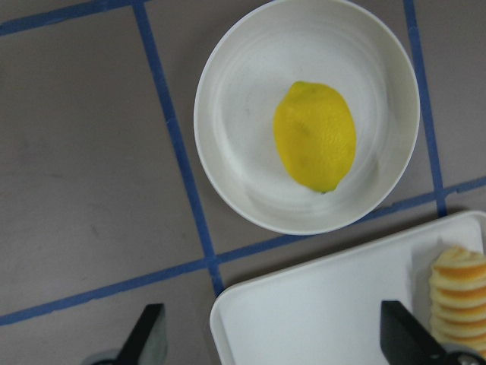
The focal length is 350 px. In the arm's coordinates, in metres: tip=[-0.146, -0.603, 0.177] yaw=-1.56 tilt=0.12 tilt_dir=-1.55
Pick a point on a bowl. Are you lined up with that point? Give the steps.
Bowl: pixel (331, 42)
Going straight down, the gripper lands at: (234, 223)
Error right in the picture: about 0.087 m
Error up in the picture: about 0.162 m
Picture right, in the arm's axes = (cos(yaw), sin(yaw)) = (cos(-1.56), sin(-1.56)) = (0.011, -1.000)
Picture up, in the arm's axes = (-sin(yaw), cos(yaw)) = (1.000, 0.011)
Move = error right * picture right + error up * picture up = 0.087 * (0.011, -1.000) + 0.162 * (1.000, 0.011) = (0.163, -0.085) m
Target = tip + move = (-0.146, -0.603) + (0.163, -0.085) = (0.017, -0.688) m
Length of the move = sqrt(0.163^2 + (-0.085)^2) = 0.184 m
Lined up (within 0.02 m)? 0.184 >= 0.02, so no
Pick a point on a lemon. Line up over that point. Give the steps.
Lemon: pixel (314, 133)
Going straight down, the gripper lands at: (234, 223)
Error right in the picture: about 0.054 m
Error up in the picture: about 0.081 m
Picture right, in the arm's axes = (cos(yaw), sin(yaw)) = (cos(-1.56), sin(-1.56)) = (0.011, -1.000)
Picture up, in the arm's axes = (-sin(yaw), cos(yaw)) = (1.000, 0.011)
Move = error right * picture right + error up * picture up = 0.054 * (0.011, -1.000) + 0.081 * (1.000, 0.011) = (0.082, -0.053) m
Target = tip + move = (-0.146, -0.603) + (0.082, -0.053) = (-0.064, -0.656) m
Length of the move = sqrt(0.082^2 + (-0.053)^2) = 0.098 m
Lined up to begin with (within 0.02 m)? 0.098 >= 0.02, so no
